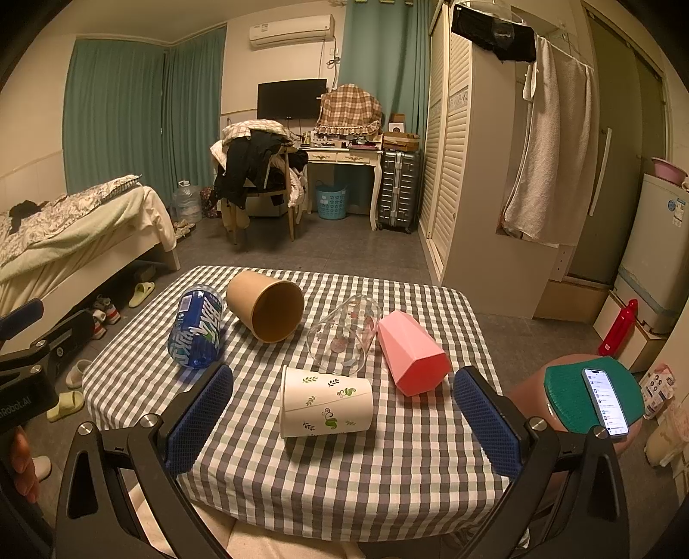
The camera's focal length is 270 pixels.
Q: The blue cup seen at column 196, row 329 closer than the white leaf-print paper cup seen at column 325, row 402?
A: no
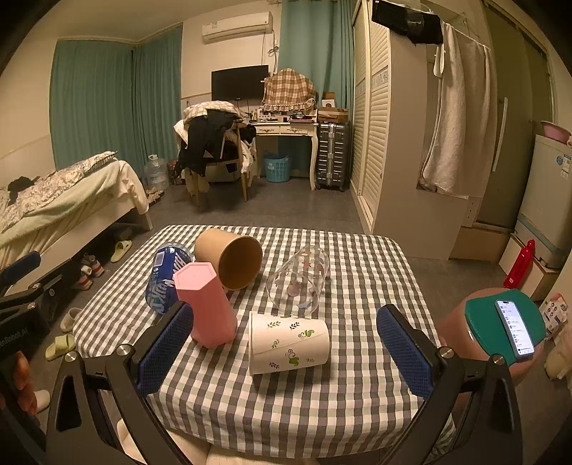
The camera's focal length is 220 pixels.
Q: The spot at pixel column 136, row 274 closer than the wardrobe seen at column 393, row 125?
A: yes
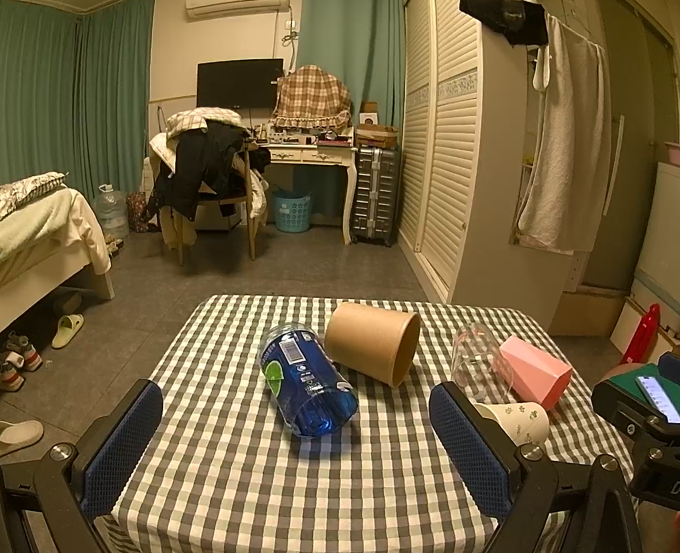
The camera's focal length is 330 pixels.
Q: The spot at pixel column 516, row 261 closer than the spot at pixel column 234, row 456?
A: no
